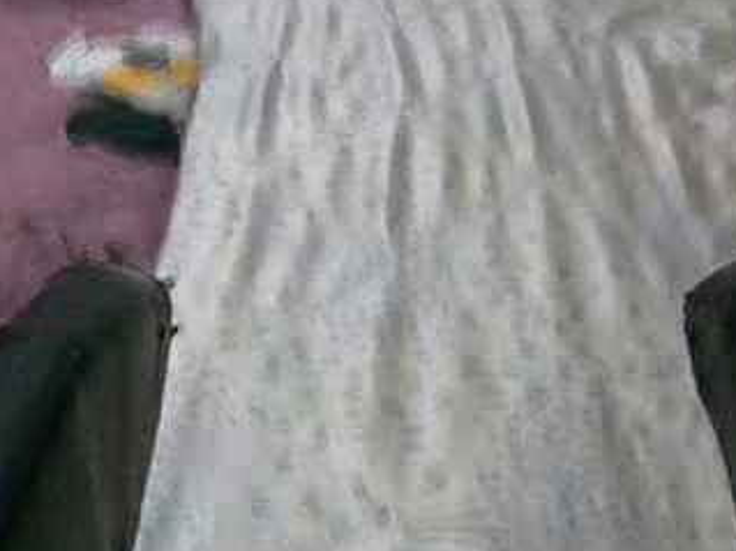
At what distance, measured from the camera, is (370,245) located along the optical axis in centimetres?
41.7

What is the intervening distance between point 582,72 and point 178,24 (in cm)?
24.6

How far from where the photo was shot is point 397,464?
0.319m

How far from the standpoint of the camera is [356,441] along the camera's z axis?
32.5 centimetres

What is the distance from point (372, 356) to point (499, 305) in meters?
0.063

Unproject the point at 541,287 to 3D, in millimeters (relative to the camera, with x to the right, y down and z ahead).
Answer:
(73, 5, 401)

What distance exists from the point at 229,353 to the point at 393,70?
0.873ft

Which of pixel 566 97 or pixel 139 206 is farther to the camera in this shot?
pixel 566 97

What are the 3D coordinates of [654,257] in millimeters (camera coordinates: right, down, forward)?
(129, -8, 426)

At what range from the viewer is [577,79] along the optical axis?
1.864 ft

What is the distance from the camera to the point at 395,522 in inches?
11.83

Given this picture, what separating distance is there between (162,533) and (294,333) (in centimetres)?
10.1

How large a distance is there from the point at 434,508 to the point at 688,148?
0.960 feet

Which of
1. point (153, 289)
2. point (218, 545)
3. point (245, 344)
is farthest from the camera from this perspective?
point (245, 344)

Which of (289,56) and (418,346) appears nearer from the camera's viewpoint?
(418,346)

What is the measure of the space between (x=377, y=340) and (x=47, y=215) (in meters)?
0.140

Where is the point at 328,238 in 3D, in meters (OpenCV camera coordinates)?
(-0.017, -0.016, 0.418)

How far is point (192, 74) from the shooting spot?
0.511 metres

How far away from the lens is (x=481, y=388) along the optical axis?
0.350 metres

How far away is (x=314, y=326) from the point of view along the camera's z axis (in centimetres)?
37.2

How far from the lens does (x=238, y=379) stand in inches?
13.58

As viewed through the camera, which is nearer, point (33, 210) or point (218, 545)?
point (218, 545)

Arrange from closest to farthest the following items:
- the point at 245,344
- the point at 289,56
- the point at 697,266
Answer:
the point at 245,344 → the point at 697,266 → the point at 289,56
